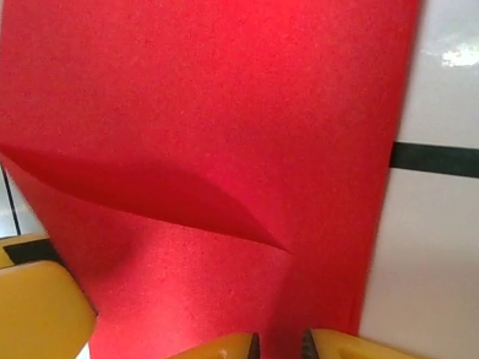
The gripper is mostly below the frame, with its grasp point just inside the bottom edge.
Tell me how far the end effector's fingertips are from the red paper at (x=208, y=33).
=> I estimate 6.2 cm.
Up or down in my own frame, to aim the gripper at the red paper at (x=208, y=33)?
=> Shift up.
